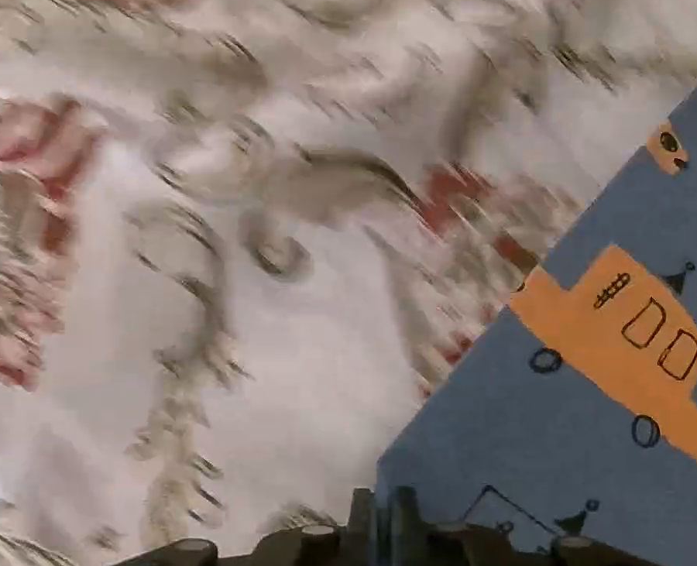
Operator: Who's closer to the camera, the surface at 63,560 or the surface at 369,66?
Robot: surface at 63,560
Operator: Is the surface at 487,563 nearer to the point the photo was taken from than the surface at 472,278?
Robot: yep
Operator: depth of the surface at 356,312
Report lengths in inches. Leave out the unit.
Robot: 8.2
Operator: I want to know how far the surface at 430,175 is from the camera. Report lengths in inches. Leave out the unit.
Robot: 9.3
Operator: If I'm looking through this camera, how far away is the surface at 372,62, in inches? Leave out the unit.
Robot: 9.1
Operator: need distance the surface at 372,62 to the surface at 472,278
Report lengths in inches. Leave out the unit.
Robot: 4.0
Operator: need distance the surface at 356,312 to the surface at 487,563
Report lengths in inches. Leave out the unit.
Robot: 5.2
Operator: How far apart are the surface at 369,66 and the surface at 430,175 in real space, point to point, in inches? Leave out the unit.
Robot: 2.1
